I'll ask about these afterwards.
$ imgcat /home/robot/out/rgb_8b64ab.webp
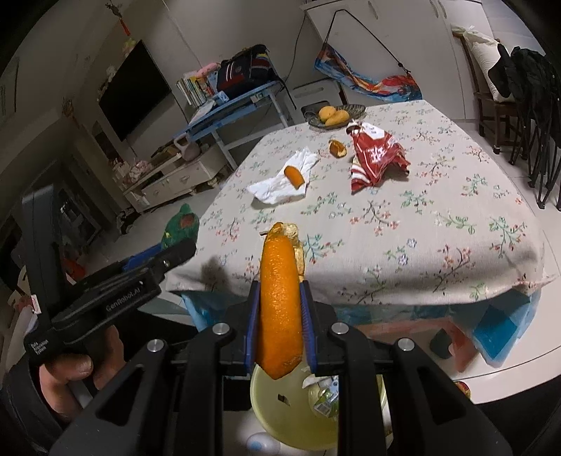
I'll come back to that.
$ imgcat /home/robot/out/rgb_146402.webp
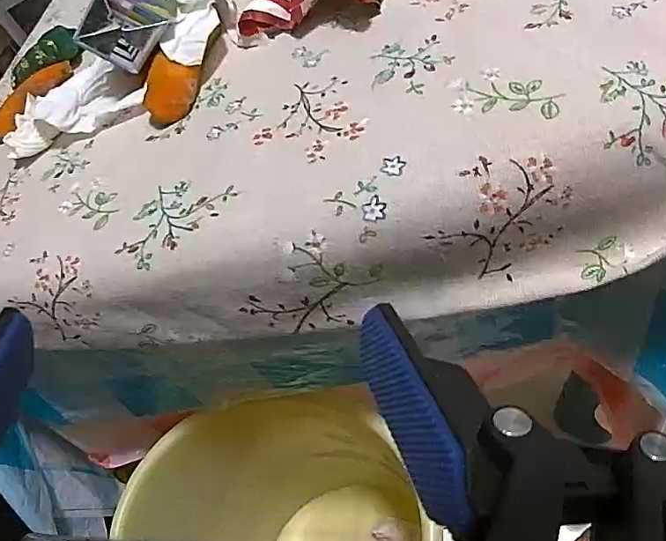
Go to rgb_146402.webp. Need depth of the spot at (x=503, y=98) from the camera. 7.7 in
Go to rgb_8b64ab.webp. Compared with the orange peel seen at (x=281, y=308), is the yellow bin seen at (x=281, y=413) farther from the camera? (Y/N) Y
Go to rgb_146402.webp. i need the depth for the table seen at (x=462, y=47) 8.8 in
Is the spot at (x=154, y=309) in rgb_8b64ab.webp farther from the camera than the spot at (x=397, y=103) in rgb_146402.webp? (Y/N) Y
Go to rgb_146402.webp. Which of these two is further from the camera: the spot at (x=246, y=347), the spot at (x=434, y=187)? The spot at (x=246, y=347)
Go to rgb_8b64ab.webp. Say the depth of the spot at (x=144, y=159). 87.6 in
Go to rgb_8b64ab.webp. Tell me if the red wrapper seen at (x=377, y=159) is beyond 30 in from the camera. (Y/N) N
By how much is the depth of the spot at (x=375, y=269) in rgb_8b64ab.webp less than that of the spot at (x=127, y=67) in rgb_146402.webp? 4.2 in
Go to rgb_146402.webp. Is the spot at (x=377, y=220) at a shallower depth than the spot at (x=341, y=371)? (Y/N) Y
